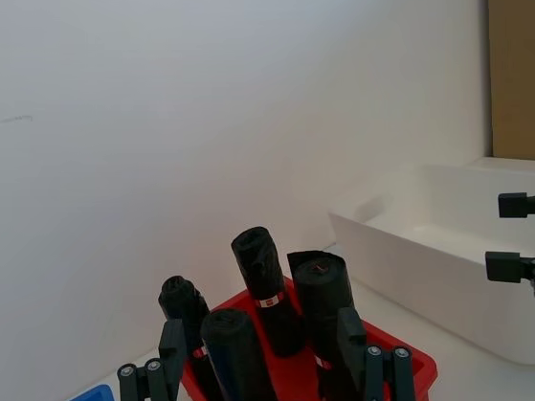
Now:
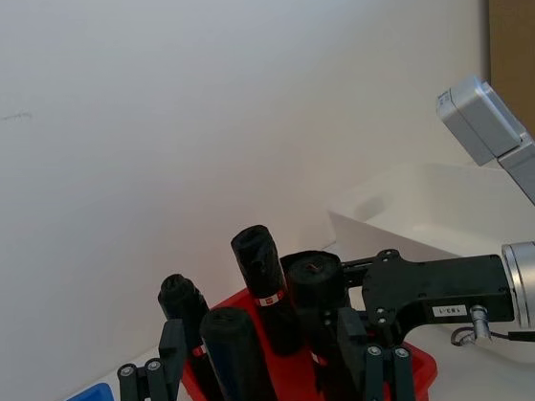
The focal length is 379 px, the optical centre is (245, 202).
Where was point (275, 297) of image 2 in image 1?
[275, 298]
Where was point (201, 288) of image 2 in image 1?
[201, 290]
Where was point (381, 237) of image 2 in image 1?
[381, 238]
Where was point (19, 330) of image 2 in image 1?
[20, 332]
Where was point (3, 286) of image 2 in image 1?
[4, 288]
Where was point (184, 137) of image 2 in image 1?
[184, 139]
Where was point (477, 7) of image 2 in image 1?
[475, 8]
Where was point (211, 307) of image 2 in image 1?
[211, 309]
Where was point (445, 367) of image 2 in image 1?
[445, 367]
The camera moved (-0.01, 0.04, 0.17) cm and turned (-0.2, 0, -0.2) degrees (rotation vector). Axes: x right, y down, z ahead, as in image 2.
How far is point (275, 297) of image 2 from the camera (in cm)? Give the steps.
Match in image 1: (275, 298)
Lens distortion: small
Without the rotation = (275, 298) rotated by (0.2, 0, 0.2) degrees = (275, 297)
Disparity in x = 275 - 275 = 0 px, too small to triangulate
Depth: about 41.2 cm
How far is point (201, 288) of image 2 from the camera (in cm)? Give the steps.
Match in image 1: (201, 290)
Lens distortion: small
Without the rotation = (201, 290) rotated by (0.2, 0, 0.2) degrees = (201, 288)
Disparity in x = 201 - 201 = 0 px, too small to triangulate
Depth: about 55.9 cm
